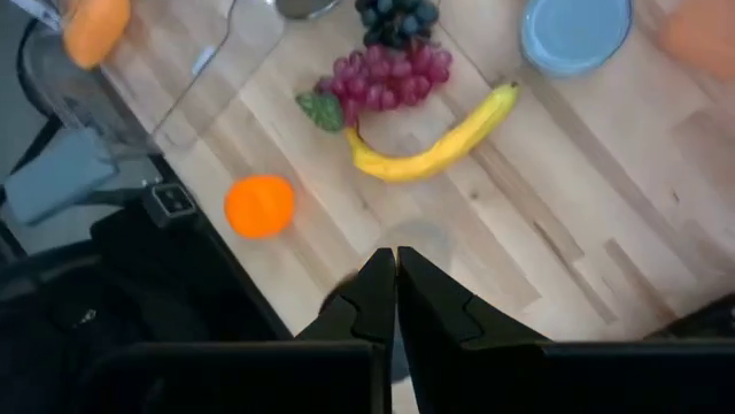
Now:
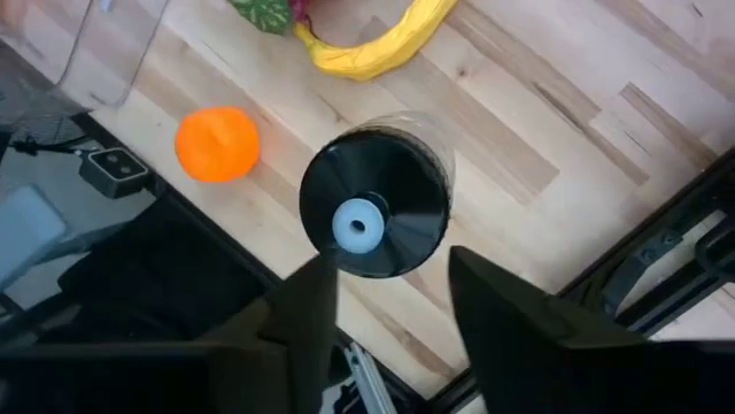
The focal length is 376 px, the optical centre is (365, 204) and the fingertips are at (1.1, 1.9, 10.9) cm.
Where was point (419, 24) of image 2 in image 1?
[444, 157]
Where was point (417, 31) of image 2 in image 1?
[441, 161]
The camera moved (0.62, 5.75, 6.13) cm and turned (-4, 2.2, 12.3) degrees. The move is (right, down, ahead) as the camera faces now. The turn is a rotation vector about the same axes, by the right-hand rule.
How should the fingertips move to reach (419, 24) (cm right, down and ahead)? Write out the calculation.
In image 1: (444, 157)
Lens distortion: small
With the camera's turn undone = (444, 157) rotated by (4, -2.2, -12.3) degrees = (415, 116)
Disparity in y = 116 - 24 = 92 px
Pixels from centre = 116 - 204 = -88 px
Depth = (focal length * move down - pixels from centre * move ahead) / disparity = (376 * 5.75 - (-88) * 6.13) / 92 = (2162 - (-539.44)) / 92 = 2701.44 / 92 = 29.4 cm
Right of the camera = (x - centre x) * depth / focal length = (419 - 365) * 29.4 / 376 = 4.2 cm
Down from the camera = (y - centre y) * depth / focal length = (24 - 204) * 29.4 / 376 = -14.1 cm
From the fingertips = (right, down, depth) - fingertips = (4.2, -14.1, 29.4) - (1.1, 1.9, 10.9) = (3.1, -16.0, 18.5) cm
Would the fingertips close on that exact spot? no
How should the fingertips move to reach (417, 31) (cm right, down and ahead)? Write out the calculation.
In image 1: (441, 161)
Lens distortion: small
With the camera's turn undone = (441, 161) rotated by (4, -2.2, -12.3) degrees = (413, 121)
Disparity in y = 121 - 31 = 90 px
Pixels from centre = 121 - 204 = -83 px
Depth = (focal length * move down - pixels from centre * move ahead) / disparity = (376 * 5.75 - (-83) * 6.13) / 90 = (2162 - (-508.79)) / 90 = 2670.79 / 90 = 29.7 cm
Right of the camera = (x - centre x) * depth / focal length = (417 - 365) * 29.7 / 376 = 4.1 cm
Down from the camera = (y - centre y) * depth / focal length = (31 - 204) * 29.7 / 376 = -13.7 cm
From the fingertips = (right, down, depth) - fingertips = (4.1, -13.7, 29.7) - (1.1, 1.9, 10.9) = (3.0, -15.6, 18.8) cm
Would the fingertips close on that exact spot? no
